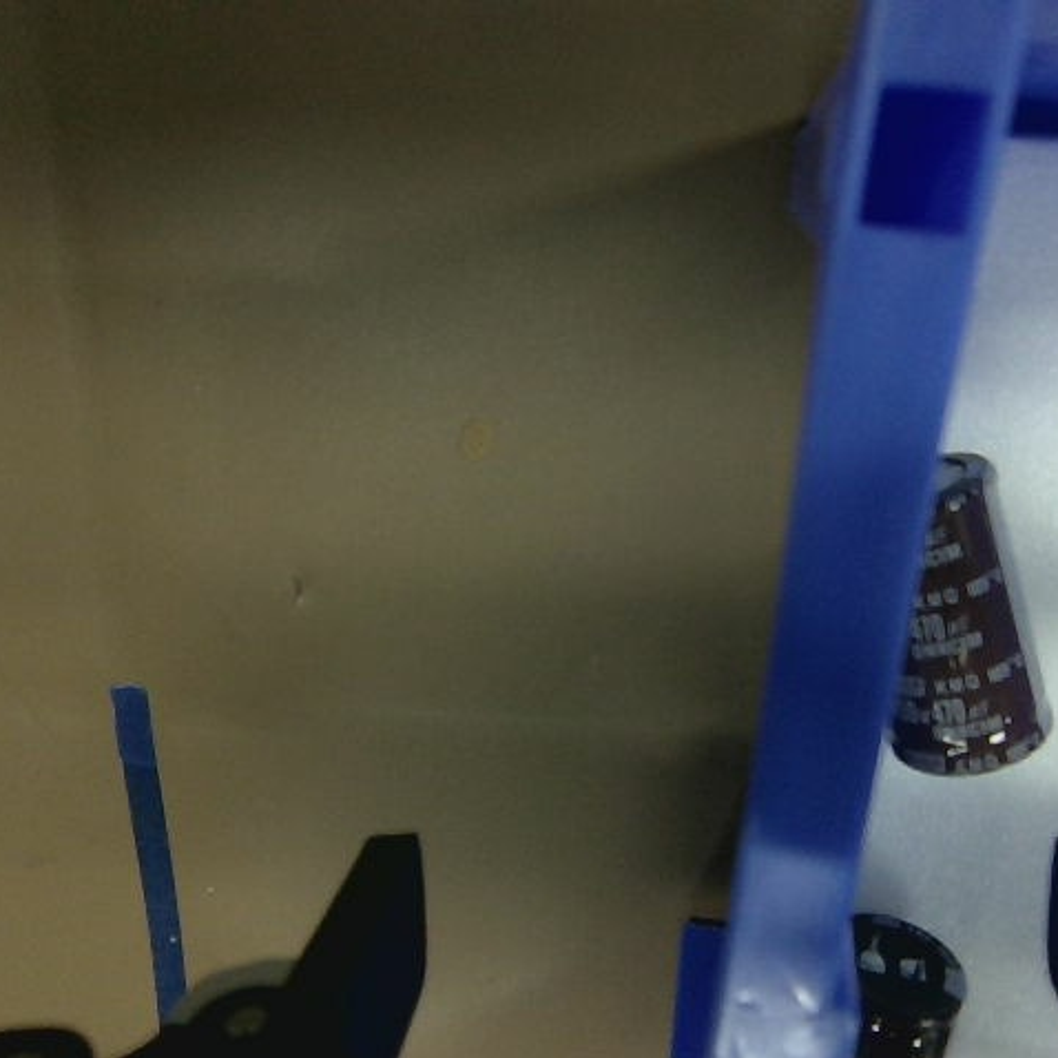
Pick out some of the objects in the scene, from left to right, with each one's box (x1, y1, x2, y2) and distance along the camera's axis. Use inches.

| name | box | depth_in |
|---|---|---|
| blue tape strip | [113, 686, 186, 1023] | 10.4 |
| brown cylindrical capacitor | [892, 454, 1051, 775] | 7.0 |

